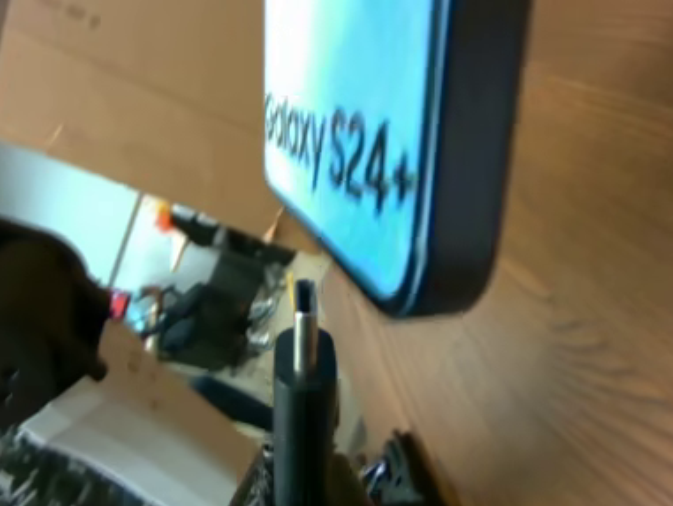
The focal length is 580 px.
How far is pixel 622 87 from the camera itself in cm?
47.5

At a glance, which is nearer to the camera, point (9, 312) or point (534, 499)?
point (9, 312)

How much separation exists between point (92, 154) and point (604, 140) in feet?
2.085

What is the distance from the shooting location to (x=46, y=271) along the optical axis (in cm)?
26.9

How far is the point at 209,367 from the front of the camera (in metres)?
3.357

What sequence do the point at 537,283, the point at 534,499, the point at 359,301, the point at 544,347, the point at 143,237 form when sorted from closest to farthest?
the point at 534,499 → the point at 544,347 → the point at 537,283 → the point at 359,301 → the point at 143,237

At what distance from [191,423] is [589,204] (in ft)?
1.132

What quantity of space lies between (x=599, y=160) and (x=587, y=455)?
0.757 ft

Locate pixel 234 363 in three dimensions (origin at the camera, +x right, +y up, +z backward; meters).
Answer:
(-0.623, -0.670, -3.448)

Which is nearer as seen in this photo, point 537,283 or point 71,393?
point 71,393

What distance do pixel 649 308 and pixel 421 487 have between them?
0.249m

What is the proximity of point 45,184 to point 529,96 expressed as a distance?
11.253 ft

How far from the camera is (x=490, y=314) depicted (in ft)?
1.732

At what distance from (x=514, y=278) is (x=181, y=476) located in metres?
0.333

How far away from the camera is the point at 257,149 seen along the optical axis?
0.836 metres

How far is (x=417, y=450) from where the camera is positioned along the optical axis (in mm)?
554

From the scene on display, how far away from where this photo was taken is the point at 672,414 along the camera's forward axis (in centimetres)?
34.5

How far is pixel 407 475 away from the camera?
0.519 meters

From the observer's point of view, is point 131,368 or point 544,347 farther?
point 544,347

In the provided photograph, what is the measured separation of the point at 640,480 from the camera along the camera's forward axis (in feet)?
1.144

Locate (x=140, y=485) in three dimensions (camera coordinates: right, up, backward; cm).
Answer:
(-10.7, -12.7, -30.6)

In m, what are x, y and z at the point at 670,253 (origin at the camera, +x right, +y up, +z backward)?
(0.220, -0.001, -0.383)

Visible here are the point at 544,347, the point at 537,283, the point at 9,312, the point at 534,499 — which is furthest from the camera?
the point at 537,283
